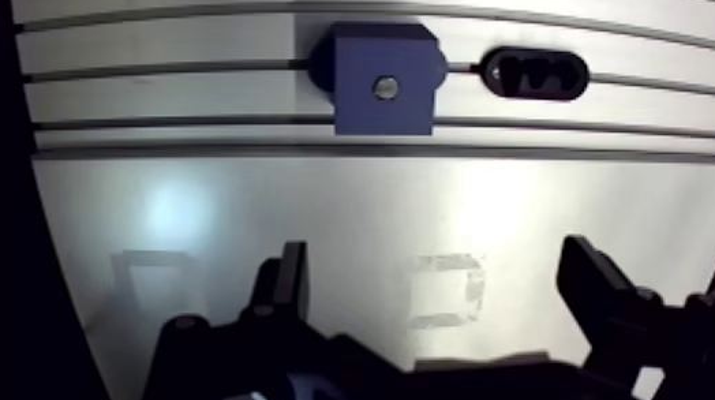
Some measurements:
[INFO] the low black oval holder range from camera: 421 mm
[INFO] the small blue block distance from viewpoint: 373 mm
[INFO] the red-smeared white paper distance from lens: no red-smeared white paper in view
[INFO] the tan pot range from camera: not visible
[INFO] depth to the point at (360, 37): 360 mm
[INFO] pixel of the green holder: not visible
